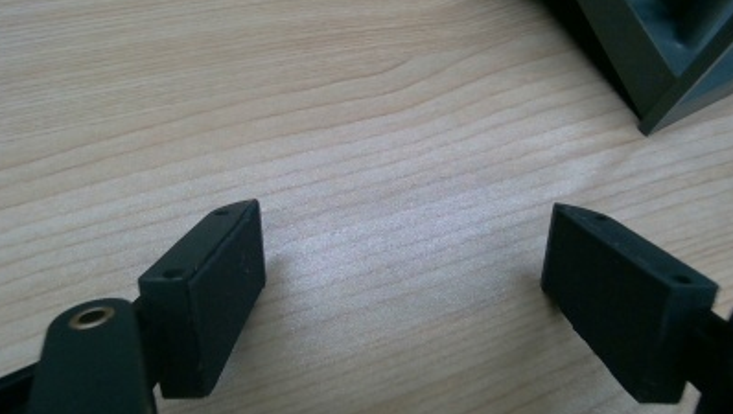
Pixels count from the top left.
Query: Give me the depth of the spot at x=337, y=216. Give it in cm.
Result: About 11.4 cm.
Query: Need depth of the spot at x=638, y=46 from the camera. Give it in cm.
Result: About 12.3 cm.
Query: Camera distance of the spot at x=223, y=203 in cm?
Result: About 11.6 cm.
Query: Looking at this photo, what's the depth of the spot at x=441, y=43 in cm?
Result: About 14.9 cm.
Query: From this vantage point, how far off is the spot at x=516, y=276 in cm?
Result: About 10.7 cm.
